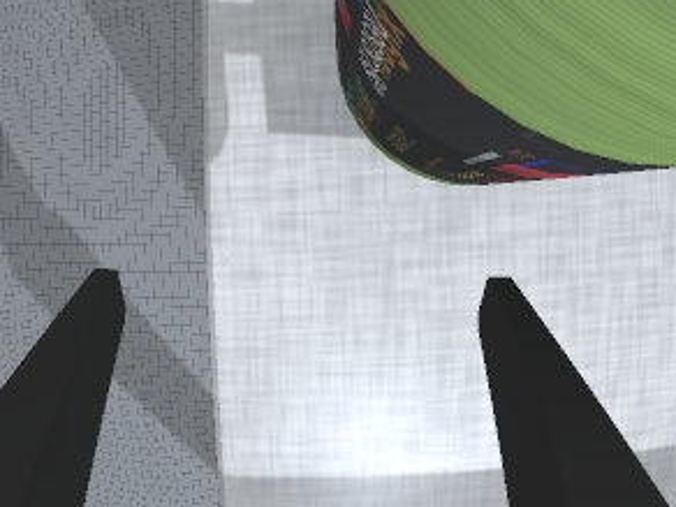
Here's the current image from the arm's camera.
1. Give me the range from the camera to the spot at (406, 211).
about 16.9 cm
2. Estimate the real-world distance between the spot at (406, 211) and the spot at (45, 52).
about 109.8 cm
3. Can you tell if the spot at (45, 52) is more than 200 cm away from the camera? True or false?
false
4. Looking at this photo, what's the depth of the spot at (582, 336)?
about 17.2 cm
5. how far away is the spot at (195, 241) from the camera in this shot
about 108.0 cm
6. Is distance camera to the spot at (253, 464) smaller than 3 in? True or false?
false
